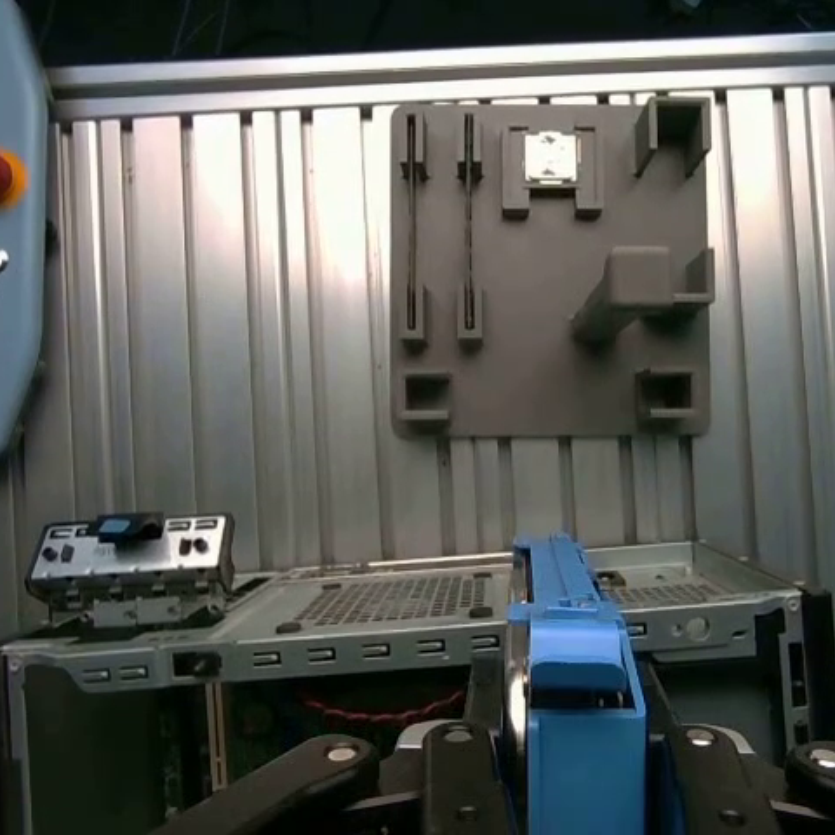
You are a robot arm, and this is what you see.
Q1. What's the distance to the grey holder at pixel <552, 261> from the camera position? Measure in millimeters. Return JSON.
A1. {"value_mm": 446}

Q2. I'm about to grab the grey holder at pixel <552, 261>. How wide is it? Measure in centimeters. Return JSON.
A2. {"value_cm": 19.9}

